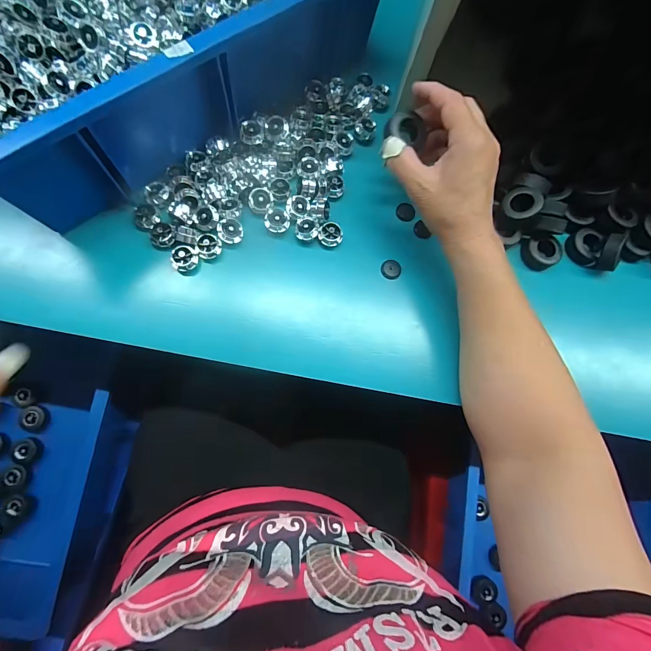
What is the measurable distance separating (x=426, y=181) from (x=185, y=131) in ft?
0.80

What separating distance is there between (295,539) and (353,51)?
52.4cm

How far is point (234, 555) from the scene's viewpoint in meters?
0.25

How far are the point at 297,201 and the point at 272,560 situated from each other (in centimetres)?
32.4

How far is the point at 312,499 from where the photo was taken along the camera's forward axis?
0.40 m

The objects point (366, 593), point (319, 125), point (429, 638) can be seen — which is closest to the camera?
point (429, 638)

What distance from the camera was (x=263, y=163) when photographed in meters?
0.34

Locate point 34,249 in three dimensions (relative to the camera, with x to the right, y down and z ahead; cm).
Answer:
(-29.1, -7.6, 32.1)

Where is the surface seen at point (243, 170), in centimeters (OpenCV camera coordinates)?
(-8.6, -15.9, 34.2)

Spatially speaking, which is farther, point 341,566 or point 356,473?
point 356,473

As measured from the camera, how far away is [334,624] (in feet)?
0.65

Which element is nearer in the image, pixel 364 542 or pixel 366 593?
pixel 366 593

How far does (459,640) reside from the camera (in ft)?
0.64

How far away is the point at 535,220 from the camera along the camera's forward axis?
360 mm

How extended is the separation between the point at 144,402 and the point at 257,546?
30.7 centimetres

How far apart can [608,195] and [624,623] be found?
0.40m

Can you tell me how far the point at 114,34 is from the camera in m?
0.33

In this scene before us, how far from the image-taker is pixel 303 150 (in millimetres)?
362

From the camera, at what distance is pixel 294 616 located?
8.06 inches

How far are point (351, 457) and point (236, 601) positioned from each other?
35.5 cm

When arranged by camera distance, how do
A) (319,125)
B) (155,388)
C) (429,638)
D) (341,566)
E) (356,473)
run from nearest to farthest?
(429,638), (341,566), (319,125), (155,388), (356,473)

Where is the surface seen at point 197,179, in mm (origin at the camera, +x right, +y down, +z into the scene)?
(-133, -151, 341)

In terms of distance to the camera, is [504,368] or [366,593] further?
[504,368]
